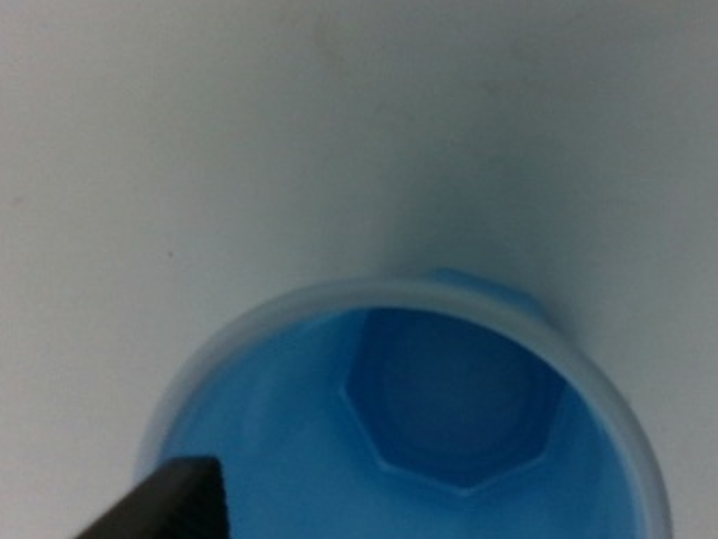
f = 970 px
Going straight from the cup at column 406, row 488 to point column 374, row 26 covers 88 millimetres.
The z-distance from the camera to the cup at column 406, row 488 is 189 millimetres.
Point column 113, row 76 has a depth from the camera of 192 millimetres.
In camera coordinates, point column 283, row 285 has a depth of 192 millimetres.
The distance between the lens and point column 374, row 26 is 183 millimetres.
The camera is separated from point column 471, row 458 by 189 millimetres.
